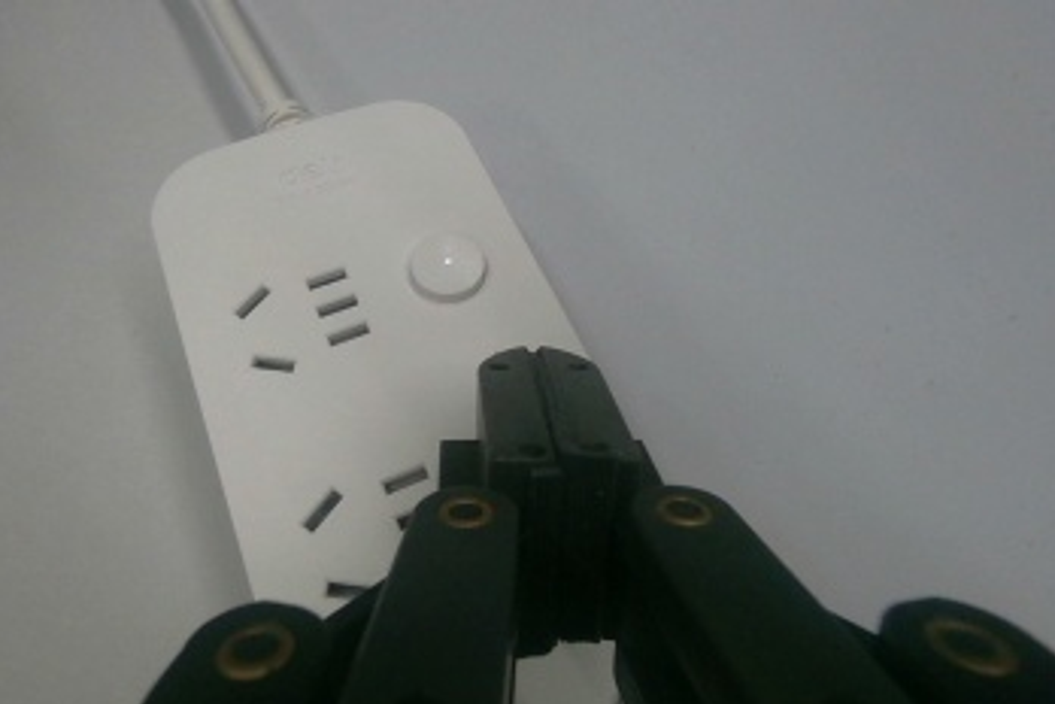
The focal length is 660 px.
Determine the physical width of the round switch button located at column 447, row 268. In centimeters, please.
1.5 cm
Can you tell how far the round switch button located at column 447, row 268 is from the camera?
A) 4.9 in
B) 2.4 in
A) 4.9 in
